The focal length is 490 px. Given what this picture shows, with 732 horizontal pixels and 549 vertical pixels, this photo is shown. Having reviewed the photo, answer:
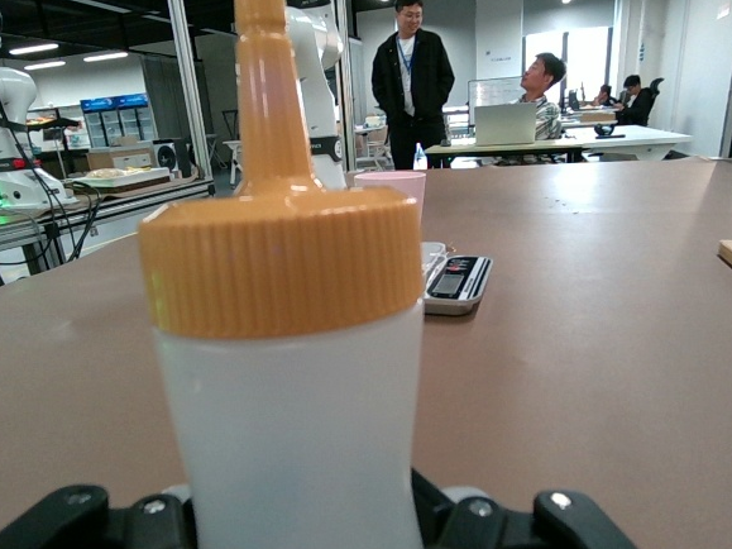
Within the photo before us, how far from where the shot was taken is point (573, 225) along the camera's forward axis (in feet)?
2.52

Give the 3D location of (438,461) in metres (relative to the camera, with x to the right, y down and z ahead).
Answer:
(0.040, 0.103, 0.267)

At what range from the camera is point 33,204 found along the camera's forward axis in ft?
4.62

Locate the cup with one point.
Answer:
(390, 180)

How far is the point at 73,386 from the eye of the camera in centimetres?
37.8

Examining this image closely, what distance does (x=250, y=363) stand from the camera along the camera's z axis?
3.39 inches

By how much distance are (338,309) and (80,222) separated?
1.60 m

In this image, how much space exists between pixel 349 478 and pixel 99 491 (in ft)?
0.17

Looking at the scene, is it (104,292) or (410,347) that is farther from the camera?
(104,292)

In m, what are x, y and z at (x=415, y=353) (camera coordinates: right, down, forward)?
(0.011, 0.017, 0.104)

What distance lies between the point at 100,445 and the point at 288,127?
0.942ft

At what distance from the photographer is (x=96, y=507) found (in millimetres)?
96

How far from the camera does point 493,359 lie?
371 mm

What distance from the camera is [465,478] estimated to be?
25.2 cm

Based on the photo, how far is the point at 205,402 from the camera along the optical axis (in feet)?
0.30

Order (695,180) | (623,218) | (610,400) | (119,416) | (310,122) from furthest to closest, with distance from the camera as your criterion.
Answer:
(695,180)
(310,122)
(623,218)
(119,416)
(610,400)

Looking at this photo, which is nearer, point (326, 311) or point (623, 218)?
point (326, 311)

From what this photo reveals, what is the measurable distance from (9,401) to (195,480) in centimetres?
35.4
